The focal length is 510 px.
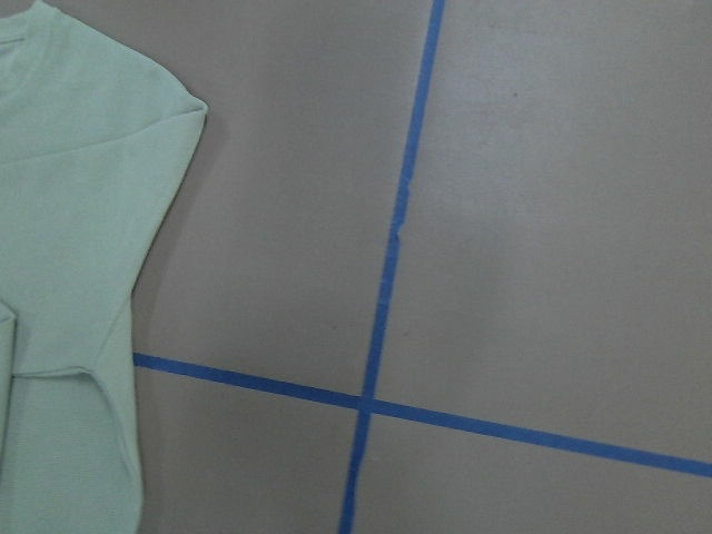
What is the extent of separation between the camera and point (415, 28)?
1.430ft

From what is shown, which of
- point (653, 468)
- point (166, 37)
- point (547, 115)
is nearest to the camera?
point (653, 468)

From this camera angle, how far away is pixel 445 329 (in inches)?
15.37

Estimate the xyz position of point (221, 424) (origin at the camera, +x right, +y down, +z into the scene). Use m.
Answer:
(-0.101, 0.119, 0.385)

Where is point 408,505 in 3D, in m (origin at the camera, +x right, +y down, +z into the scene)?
(0.037, 0.173, 0.369)

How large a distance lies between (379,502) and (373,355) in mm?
104

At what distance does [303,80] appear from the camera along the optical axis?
432 millimetres

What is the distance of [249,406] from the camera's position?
0.387m

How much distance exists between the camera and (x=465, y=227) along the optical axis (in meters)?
0.404

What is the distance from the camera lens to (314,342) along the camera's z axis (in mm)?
393

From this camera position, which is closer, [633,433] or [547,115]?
[633,433]

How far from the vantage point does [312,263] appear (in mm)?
404

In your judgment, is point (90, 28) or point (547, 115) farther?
point (90, 28)

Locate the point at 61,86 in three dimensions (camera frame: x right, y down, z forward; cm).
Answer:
(-25.5, -15.4, 44.2)

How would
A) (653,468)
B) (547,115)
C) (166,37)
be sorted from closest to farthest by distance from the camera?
1. (653,468)
2. (547,115)
3. (166,37)

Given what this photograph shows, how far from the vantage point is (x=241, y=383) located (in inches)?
15.36

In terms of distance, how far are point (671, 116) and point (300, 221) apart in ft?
1.013

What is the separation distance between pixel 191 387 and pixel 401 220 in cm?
20.6

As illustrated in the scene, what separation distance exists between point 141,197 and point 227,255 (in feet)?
0.286

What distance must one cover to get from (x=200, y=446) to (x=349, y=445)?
0.111m

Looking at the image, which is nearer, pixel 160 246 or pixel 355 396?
pixel 355 396

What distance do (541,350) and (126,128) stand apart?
38.0 cm

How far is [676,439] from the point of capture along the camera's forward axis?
36.9 cm
